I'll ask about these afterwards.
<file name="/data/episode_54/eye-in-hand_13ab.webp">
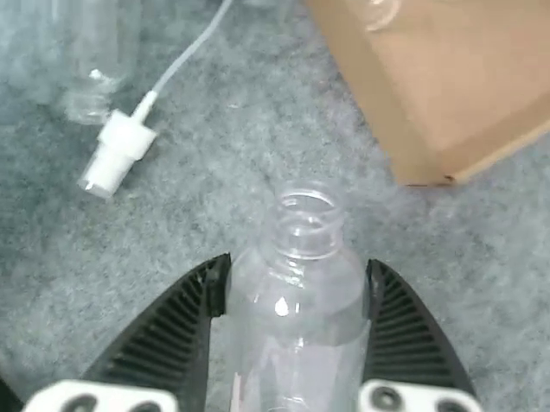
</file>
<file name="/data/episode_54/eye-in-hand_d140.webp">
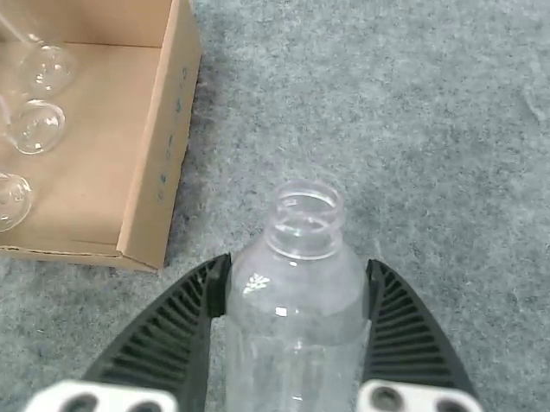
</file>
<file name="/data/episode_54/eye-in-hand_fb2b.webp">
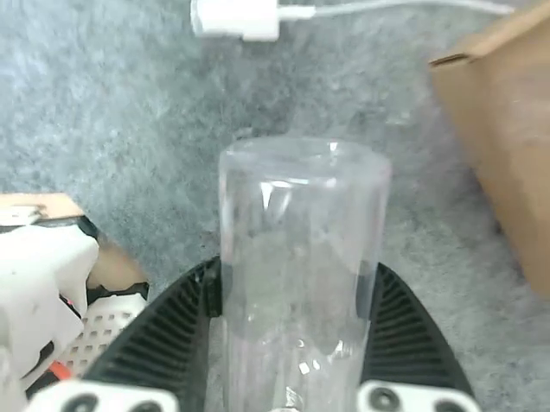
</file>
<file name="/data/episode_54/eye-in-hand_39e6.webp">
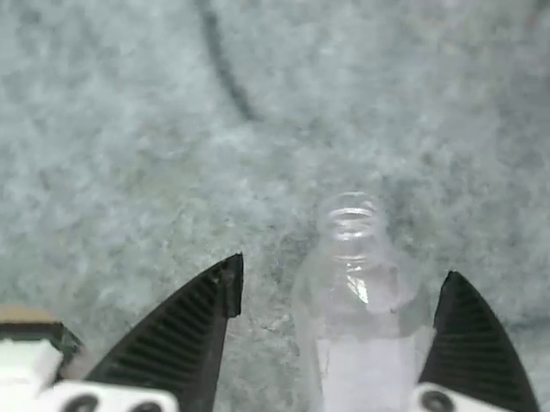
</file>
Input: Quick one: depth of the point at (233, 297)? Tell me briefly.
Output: Maybe 11.9 cm.
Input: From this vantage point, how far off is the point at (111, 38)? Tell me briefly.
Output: Somewhere near 11.1 cm.
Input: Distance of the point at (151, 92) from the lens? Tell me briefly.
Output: The camera is 11.7 cm from the point at (151, 92).
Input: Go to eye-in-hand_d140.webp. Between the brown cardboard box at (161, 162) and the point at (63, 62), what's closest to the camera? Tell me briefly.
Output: The brown cardboard box at (161, 162) is nearer the lens.
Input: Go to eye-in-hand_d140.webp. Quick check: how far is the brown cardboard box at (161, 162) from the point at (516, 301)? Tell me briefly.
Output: Estimated: 21.2 cm.
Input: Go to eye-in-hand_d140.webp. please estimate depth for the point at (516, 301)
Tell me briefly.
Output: I'd estimate 21.8 cm.
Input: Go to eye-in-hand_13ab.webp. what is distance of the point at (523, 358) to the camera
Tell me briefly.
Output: It's 24.5 cm away.
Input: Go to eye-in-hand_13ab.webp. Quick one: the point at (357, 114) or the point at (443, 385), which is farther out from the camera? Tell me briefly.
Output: The point at (357, 114), it's more distant.
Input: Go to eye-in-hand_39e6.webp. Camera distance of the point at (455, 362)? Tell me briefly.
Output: 8.5 cm or so.
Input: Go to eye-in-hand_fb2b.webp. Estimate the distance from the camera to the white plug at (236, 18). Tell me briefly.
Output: It's 19.9 cm away.
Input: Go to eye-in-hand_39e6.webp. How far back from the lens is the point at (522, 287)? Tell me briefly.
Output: That's 14.3 cm.
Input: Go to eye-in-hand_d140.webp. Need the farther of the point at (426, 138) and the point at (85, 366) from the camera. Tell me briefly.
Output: the point at (426, 138)
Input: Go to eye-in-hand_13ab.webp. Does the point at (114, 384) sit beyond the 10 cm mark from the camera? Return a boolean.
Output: false
